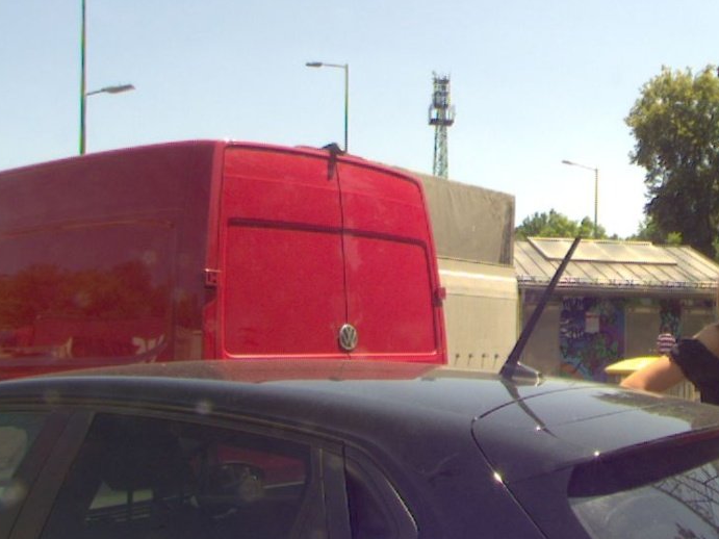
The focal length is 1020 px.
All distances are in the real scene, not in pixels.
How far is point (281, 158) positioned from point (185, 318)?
37.9 inches

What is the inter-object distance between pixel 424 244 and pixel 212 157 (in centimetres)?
149

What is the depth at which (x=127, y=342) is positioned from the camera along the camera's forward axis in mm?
5421

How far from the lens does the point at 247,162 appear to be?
5.30 meters

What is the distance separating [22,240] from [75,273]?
654mm

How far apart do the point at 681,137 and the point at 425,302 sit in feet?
189

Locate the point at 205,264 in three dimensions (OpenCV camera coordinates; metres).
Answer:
(-0.72, -0.01, 5.10)

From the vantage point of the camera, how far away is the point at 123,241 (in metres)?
5.57

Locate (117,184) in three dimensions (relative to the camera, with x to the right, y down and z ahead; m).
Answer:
(-1.25, -0.42, 5.67)

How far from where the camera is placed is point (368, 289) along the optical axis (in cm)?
574

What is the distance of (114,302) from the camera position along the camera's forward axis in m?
5.52

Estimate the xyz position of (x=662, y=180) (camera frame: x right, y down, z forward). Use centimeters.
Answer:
(1985, -568, 6548)

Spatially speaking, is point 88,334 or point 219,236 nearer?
point 219,236

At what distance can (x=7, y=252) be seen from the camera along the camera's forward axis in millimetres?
6339

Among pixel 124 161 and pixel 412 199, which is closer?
pixel 124 161

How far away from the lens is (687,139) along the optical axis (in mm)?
60062

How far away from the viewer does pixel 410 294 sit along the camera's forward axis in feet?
19.7

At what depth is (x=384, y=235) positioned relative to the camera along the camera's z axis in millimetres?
5908

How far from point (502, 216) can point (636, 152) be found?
187ft

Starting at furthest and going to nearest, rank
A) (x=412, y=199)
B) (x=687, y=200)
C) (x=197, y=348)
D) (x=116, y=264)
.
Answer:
(x=687, y=200), (x=412, y=199), (x=116, y=264), (x=197, y=348)

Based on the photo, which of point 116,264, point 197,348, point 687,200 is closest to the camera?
point 197,348

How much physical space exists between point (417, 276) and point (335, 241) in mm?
699

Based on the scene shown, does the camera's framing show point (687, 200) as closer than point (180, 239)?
No
